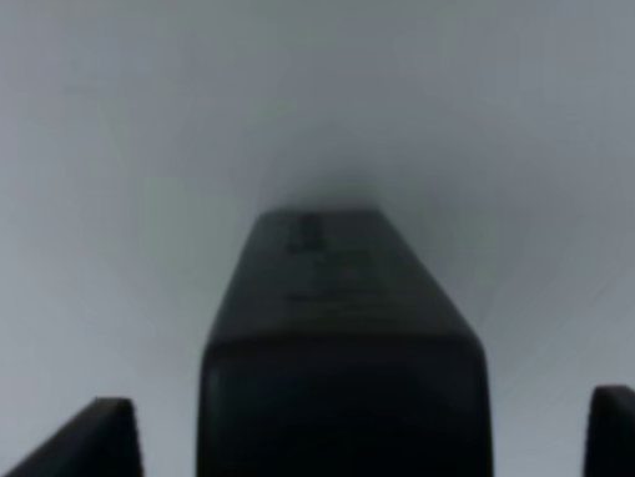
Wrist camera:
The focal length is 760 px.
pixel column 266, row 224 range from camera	0.197 metres
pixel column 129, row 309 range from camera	0.206 metres
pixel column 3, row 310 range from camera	0.203 metres
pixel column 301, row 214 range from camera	0.206 metres
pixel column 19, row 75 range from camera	0.195 metres
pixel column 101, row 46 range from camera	0.196 metres
